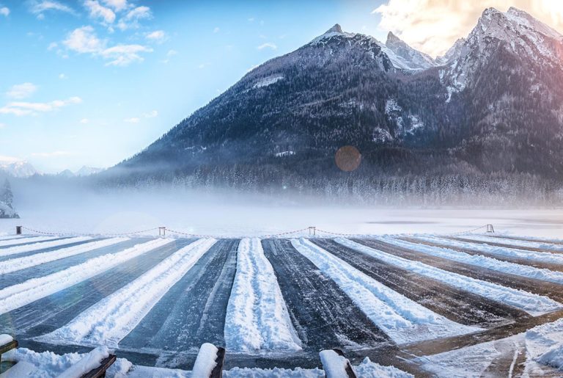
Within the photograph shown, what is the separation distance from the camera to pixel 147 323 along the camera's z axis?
6.15 m

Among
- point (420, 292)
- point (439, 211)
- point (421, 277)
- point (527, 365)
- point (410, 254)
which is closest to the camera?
point (527, 365)

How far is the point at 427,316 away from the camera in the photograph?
6.16m

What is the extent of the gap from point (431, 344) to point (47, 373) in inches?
206

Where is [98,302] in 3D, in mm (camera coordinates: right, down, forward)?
(-4035, 2490, 7348)

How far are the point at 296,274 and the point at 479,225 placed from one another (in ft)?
102

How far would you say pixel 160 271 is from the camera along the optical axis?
418 inches

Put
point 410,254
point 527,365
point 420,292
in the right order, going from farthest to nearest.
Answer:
point 410,254, point 420,292, point 527,365

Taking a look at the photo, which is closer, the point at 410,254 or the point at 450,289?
the point at 450,289

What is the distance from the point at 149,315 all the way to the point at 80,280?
4196mm

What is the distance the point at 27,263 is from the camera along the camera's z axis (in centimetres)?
1171

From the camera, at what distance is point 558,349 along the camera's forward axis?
4.32 metres

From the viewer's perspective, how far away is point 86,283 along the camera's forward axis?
9055 millimetres

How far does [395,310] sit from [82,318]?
5.97 meters

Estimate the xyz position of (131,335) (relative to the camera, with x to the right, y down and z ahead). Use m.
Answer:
(-2.50, 2.45, 5.56)

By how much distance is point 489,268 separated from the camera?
10.7 metres

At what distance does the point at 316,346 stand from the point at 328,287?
3.58 meters

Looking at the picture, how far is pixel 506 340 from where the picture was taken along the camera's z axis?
509 cm

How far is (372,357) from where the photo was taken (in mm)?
4641

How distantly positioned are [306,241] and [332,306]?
1212cm

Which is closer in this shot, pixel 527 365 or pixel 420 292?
pixel 527 365

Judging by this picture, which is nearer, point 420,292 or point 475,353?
point 475,353

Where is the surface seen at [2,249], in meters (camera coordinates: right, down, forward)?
(-12.70, 2.74, 15.16)
